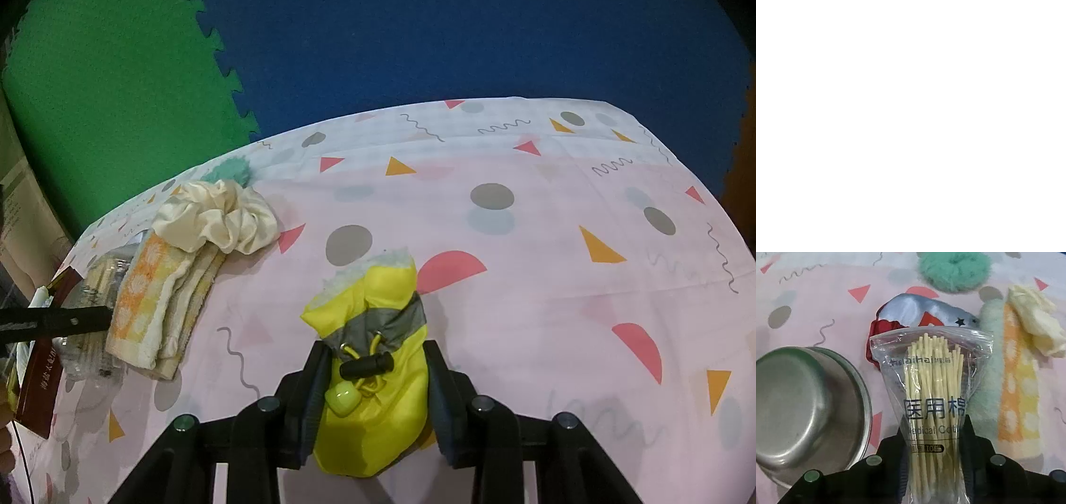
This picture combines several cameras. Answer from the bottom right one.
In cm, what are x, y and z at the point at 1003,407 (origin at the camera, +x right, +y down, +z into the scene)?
(5.9, 2.0, 12.5)

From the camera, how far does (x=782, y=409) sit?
0.120 m

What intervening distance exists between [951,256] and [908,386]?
17.3cm

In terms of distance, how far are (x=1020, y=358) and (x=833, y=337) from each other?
0.165 m

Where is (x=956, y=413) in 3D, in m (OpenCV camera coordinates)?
(0.025, 0.020, 0.113)

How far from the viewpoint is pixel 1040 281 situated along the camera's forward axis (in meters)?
0.235

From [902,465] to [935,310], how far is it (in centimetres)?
13.0

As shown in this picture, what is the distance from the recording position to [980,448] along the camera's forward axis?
3.42 inches

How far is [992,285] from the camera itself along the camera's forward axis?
22.3cm

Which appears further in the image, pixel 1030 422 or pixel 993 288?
pixel 993 288

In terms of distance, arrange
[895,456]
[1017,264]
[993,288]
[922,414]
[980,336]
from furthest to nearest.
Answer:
[1017,264]
[993,288]
[980,336]
[922,414]
[895,456]

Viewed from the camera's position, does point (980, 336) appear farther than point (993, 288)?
No

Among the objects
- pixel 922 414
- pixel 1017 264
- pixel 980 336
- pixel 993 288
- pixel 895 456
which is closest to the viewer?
pixel 895 456

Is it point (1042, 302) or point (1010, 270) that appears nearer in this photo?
point (1042, 302)

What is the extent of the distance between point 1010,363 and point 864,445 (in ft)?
0.406

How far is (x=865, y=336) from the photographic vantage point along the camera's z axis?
189 millimetres

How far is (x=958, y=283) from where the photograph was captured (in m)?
0.201

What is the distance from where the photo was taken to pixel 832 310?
0.654 feet

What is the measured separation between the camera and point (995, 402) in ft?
0.411

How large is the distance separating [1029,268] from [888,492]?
1.070ft

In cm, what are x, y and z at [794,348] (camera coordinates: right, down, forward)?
(-9.0, -2.1, 14.1)

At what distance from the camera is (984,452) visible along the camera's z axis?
0.084m

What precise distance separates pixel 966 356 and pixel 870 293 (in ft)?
0.447
